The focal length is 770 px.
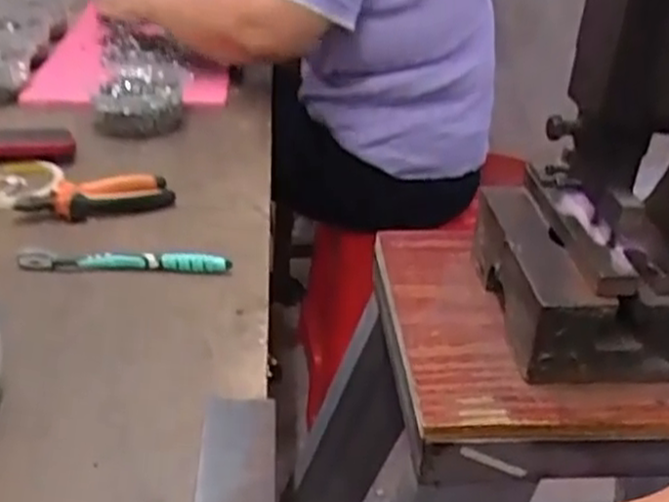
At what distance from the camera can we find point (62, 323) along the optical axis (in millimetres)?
628

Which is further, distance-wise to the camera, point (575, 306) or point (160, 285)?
point (160, 285)

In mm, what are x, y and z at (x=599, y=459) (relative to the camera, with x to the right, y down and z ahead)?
(212, 167, 618)

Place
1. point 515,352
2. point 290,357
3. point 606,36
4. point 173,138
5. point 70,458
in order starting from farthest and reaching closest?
point 290,357
point 173,138
point 515,352
point 606,36
point 70,458

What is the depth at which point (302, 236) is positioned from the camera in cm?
189.0

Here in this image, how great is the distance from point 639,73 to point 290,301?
4.467ft

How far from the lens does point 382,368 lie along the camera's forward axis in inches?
35.69

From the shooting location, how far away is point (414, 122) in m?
1.203

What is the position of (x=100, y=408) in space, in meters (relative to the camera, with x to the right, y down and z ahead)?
(-0.165, 0.111, 0.541)

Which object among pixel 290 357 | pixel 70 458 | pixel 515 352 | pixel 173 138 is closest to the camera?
pixel 70 458

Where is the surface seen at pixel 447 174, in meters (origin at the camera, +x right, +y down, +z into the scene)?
(0.184, -0.125, 1.253)

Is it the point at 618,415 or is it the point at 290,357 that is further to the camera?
the point at 290,357

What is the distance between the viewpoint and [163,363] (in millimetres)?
592

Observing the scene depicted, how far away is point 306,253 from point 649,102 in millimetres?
1302

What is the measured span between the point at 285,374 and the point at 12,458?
113.1 cm

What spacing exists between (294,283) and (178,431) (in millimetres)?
1337

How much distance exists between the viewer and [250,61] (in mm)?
1168

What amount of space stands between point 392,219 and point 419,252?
51.4 cm

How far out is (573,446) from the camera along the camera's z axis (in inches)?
24.08

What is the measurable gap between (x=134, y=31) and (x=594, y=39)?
84.3 cm

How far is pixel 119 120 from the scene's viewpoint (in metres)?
0.943

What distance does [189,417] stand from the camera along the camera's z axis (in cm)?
53.0
